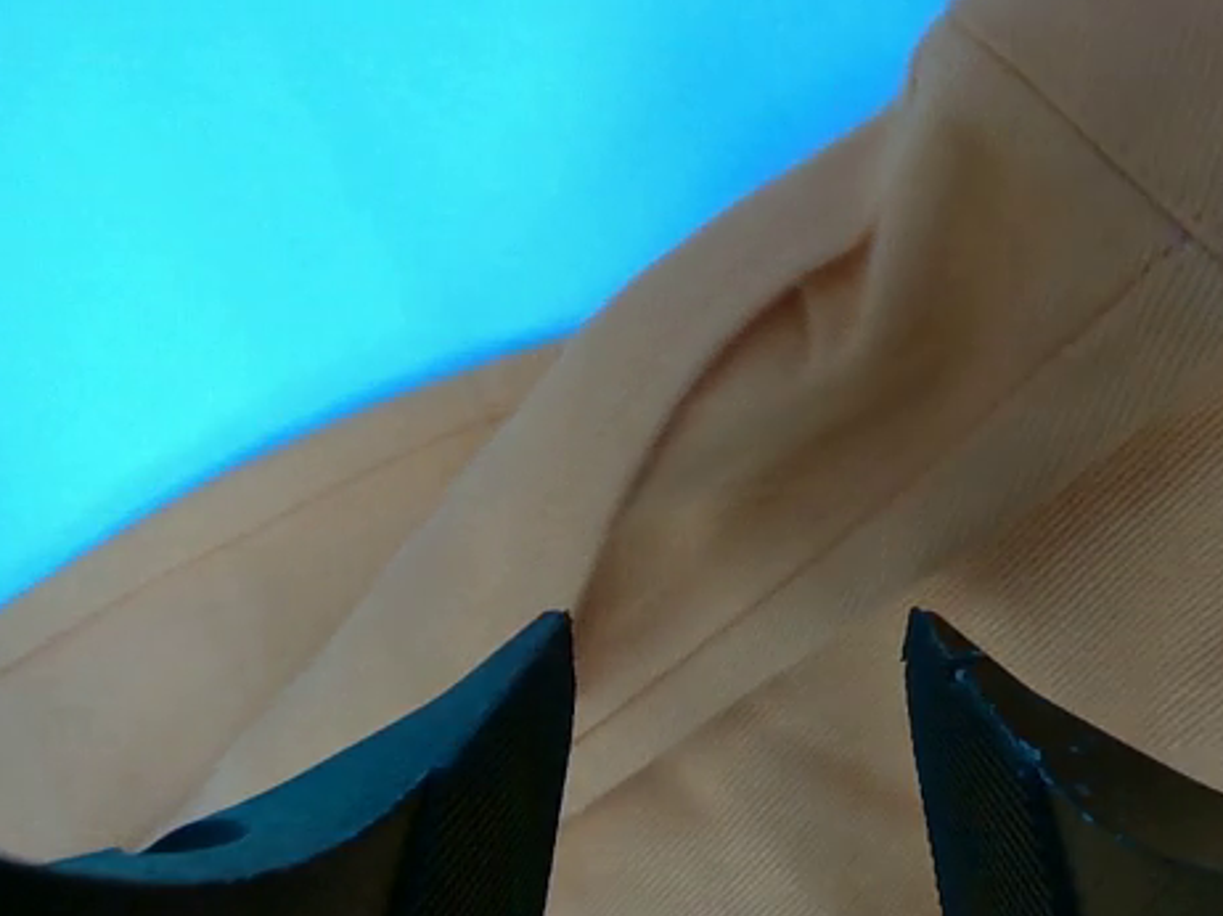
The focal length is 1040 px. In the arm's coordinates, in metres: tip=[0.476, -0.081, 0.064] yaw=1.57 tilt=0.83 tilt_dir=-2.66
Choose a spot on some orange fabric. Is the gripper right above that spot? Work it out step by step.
Orange fabric: pixel (1163, 353)
Going straight down, the gripper lands at: (818, 592)
Gap right in the picture ≈ 0.053 m
Gap up in the picture ≈ 0.040 m
Picture right, in the arm's axes = (cos(yaw), sin(yaw)) = (cos(1.57), sin(1.57)) = (0.001, 1.000)
Picture up, in the arm's axes = (-sin(yaw), cos(yaw)) = (-1.000, 0.001)
Move = gap right × picture right + gap up × picture up = 0.053 × (0.001, 1.000) + 0.040 × (-1.000, 0.001) = (-0.040, 0.053) m
Target = tip + move = (0.476, -0.081) + (-0.040, 0.053) = (0.436, -0.028) m
Distance to move = √((-0.040)² + 0.053²) = 0.066 m
Lined up (within 0.02 m)? 0.066 ≥ 0.02, so no
